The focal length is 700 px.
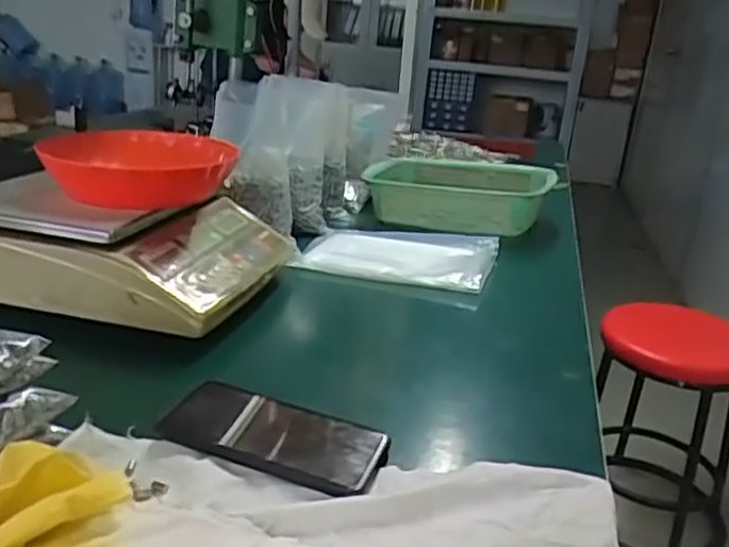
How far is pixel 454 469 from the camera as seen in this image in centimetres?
50.6

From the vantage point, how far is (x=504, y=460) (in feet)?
1.705

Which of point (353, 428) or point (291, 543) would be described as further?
point (353, 428)

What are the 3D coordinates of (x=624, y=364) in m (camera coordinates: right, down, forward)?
(0.571, 0.200, 1.536)

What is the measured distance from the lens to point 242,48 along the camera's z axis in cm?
155.2

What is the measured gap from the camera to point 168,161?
2.763ft

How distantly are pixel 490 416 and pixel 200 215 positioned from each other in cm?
41.1

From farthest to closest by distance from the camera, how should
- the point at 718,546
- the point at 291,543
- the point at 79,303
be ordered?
the point at 718,546 → the point at 79,303 → the point at 291,543

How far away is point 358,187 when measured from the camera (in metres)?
1.193

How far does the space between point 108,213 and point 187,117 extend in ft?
3.163

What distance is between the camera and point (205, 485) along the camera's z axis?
18.43 inches

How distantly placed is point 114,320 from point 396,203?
525 mm

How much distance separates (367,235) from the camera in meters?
1.002

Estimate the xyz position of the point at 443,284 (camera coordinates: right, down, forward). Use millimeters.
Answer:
(97, 14, 857)

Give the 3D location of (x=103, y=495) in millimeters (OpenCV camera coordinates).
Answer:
(-158, 134, 422)

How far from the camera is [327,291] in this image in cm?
86.9

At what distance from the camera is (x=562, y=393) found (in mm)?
634

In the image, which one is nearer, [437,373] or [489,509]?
[489,509]

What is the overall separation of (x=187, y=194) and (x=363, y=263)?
0.252 meters

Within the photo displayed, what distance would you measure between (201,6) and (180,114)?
0.257m

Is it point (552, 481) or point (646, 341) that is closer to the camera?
point (552, 481)

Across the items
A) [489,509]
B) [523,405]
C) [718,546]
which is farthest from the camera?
[718,546]

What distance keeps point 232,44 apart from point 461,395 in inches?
45.66
